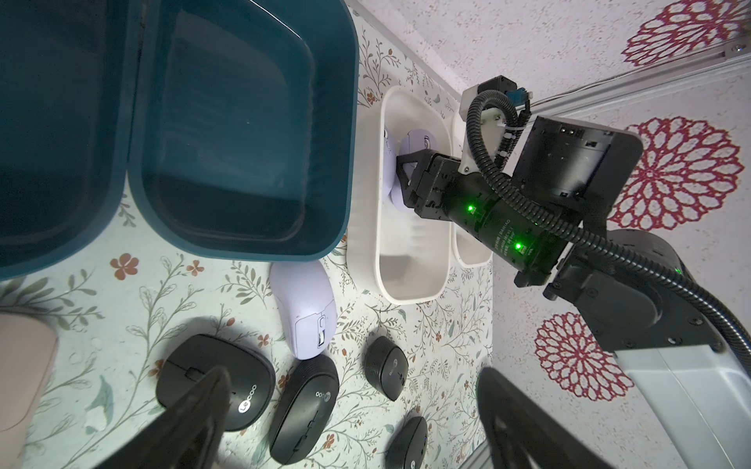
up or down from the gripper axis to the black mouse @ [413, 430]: down
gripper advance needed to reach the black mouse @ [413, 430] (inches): 6
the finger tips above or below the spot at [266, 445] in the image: above
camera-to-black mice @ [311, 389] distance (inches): 10
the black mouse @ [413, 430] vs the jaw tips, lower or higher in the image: lower
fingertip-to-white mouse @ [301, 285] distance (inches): 7
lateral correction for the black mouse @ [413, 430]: right
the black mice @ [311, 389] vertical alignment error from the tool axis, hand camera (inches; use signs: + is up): -6
